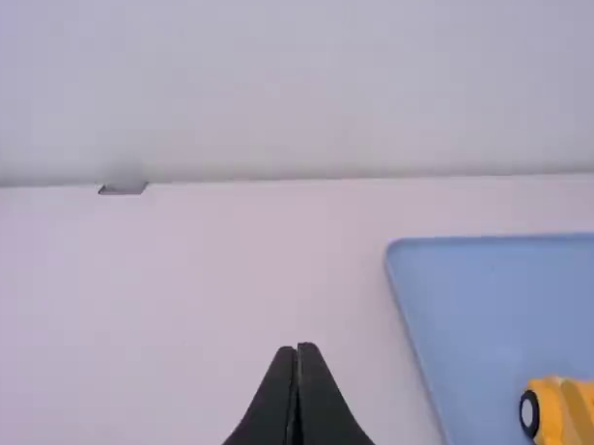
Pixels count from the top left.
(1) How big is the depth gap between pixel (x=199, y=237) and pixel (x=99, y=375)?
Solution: 15.0 centimetres.
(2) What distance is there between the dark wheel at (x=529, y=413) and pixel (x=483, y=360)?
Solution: 5.2 centimetres.
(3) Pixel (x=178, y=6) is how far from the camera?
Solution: 46.5 centimetres.
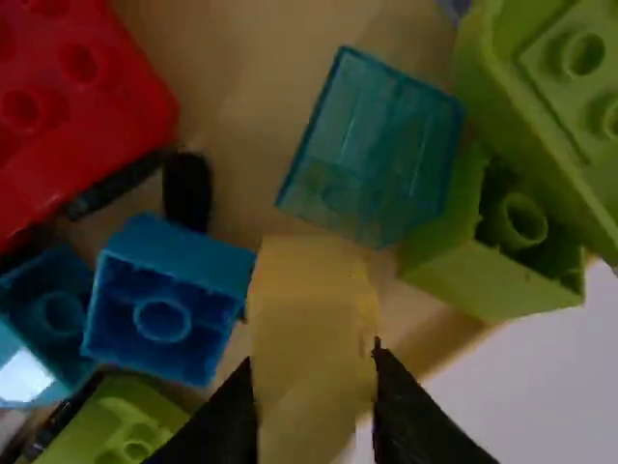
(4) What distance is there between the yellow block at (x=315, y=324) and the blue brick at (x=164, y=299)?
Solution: 3.9 centimetres.
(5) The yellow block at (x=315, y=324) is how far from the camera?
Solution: 6.8 centimetres.
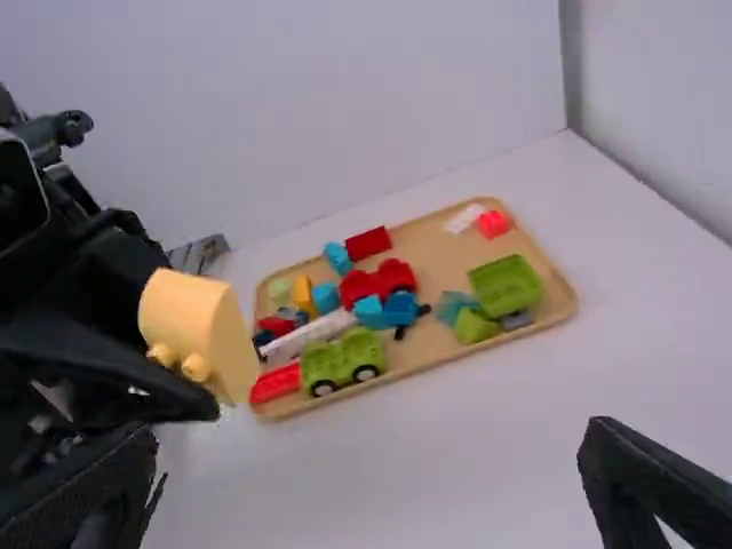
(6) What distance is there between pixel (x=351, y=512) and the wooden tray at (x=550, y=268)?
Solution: 33.9 centimetres.
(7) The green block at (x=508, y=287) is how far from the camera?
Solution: 47.2 centimetres.
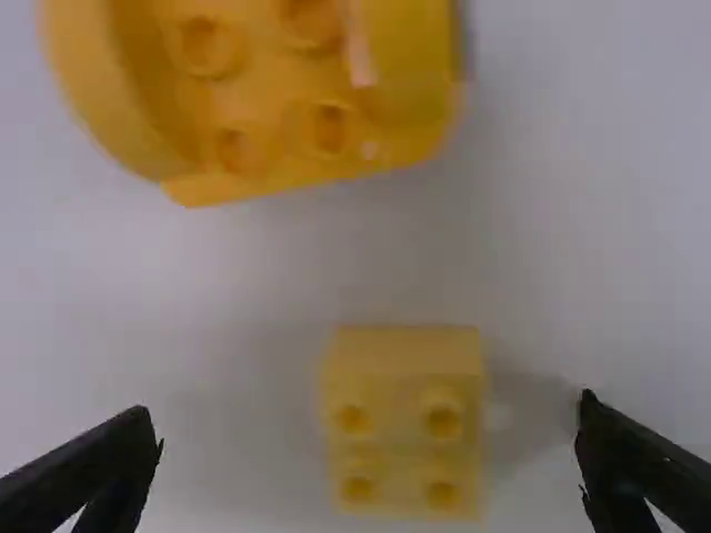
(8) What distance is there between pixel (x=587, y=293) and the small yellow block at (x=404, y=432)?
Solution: 4.7 centimetres.
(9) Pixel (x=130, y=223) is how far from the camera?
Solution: 10.3 centimetres.
